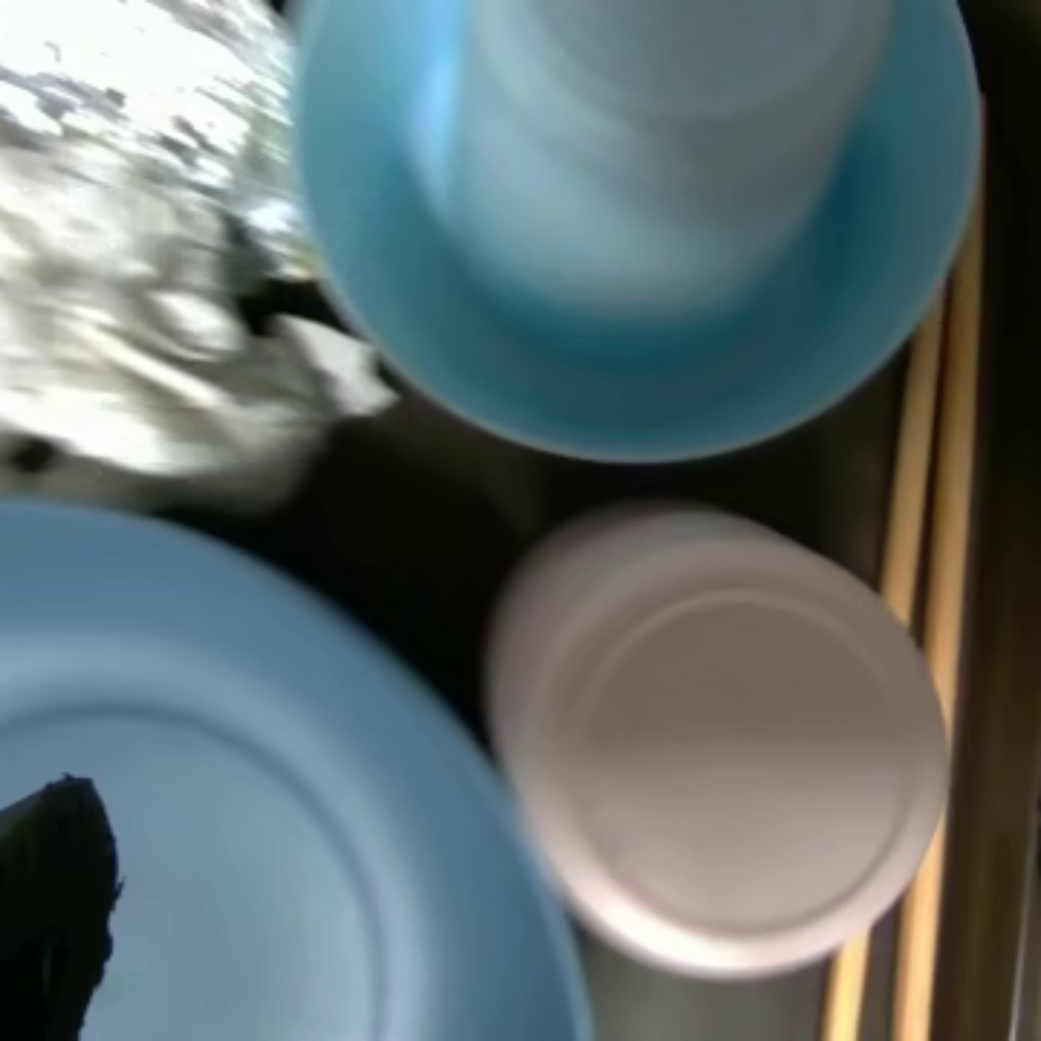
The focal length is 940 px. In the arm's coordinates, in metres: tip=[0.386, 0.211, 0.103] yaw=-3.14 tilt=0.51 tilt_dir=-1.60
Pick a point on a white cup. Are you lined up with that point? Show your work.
White cup: at (715, 721)
Spot straight below the gripper: (551, 806)
Error right in the image ≈ 0.021 m
Error up in the image ≈ 0.011 m
Image right, in the arm's axes = (cos(yaw), sin(yaw)) = (cos(-3.14), sin(-3.14)) = (-1.000, -0.002)
Image up, in the arm's axes = (-sin(yaw), cos(yaw)) = (0.002, -1.000)
Move = error right * image right + error up * image up = 0.021 * (-1.000, -0.002) + 0.011 * (0.002, -1.000) = (-0.021, -0.011) m
Target = tip + move = (0.386, 0.211) + (-0.021, -0.011) = (0.365, 0.200) m
Length of the move = sqrt((-0.021)^2 + (-0.011)^2) = 0.024 m
Lined up (within 0.02 m)? 0.024 >= 0.02, so no
